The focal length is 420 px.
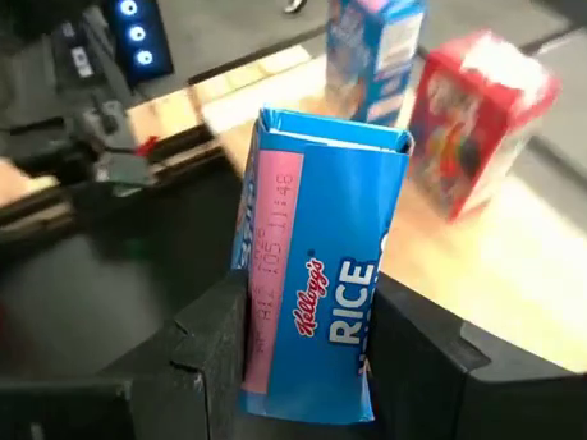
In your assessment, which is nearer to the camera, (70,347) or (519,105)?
(519,105)

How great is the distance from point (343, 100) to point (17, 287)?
0.431m

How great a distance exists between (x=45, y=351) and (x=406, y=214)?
399 mm

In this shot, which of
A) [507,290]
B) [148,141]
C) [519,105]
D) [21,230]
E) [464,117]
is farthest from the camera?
[148,141]

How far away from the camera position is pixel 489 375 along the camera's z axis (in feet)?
0.192

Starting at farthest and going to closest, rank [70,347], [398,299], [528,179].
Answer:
1. [528,179]
2. [70,347]
3. [398,299]

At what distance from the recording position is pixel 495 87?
25.1 cm

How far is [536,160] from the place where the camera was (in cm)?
160.7

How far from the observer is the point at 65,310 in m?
0.460

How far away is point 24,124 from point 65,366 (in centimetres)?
25.5

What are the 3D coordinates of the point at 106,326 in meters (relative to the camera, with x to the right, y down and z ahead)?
(-0.206, 0.118, 0.448)

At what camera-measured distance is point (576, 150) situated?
163.0 centimetres

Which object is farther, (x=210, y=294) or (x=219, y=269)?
(x=219, y=269)

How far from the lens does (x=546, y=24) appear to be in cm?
209.7

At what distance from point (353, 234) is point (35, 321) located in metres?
0.486

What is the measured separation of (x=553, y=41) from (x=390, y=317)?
244.7 cm

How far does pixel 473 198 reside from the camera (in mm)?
314

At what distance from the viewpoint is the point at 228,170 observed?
571 mm

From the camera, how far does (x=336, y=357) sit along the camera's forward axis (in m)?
0.096

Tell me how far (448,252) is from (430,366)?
0.276 meters

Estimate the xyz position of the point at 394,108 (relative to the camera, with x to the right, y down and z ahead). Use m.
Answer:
(0.091, -0.102, 0.381)

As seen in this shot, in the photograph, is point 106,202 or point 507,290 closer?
point 507,290

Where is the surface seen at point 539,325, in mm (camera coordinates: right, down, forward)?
(170, 73, 294)
